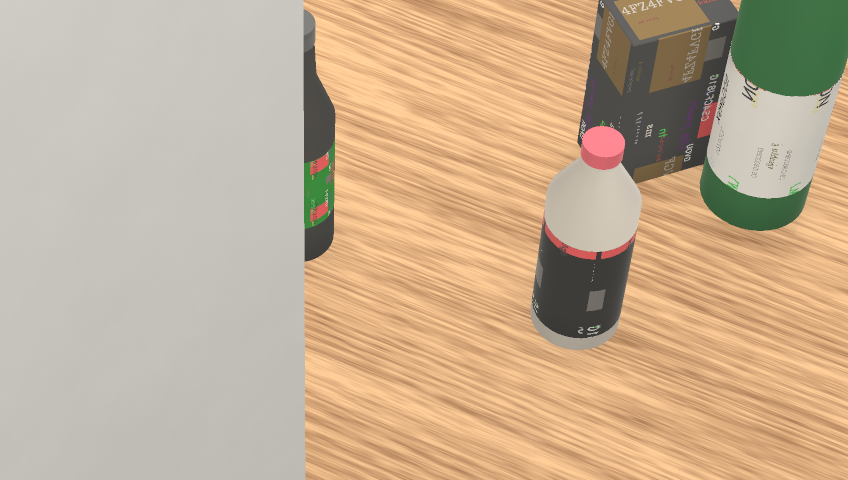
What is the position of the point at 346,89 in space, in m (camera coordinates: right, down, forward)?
(-0.066, -0.129, 1.654)

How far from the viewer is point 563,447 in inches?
56.05

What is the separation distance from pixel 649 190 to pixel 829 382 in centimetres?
22.8

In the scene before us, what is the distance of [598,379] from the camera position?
4.808 ft

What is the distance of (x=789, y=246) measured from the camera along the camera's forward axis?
5.120ft

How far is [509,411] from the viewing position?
1.443 m

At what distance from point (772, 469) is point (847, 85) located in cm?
41.8

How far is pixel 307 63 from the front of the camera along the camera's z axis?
54.56 inches

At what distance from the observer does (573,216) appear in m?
1.378

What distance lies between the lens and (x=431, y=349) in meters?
1.477

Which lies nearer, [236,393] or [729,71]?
[236,393]

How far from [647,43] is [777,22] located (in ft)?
0.354

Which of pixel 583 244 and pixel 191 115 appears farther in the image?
pixel 583 244

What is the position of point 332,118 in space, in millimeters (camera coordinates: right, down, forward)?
(-68, -90, 1435)

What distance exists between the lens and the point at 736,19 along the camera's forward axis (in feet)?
4.884

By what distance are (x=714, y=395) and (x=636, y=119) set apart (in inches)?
9.08

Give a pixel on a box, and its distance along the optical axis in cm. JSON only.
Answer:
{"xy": [658, 79], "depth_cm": 150.5}
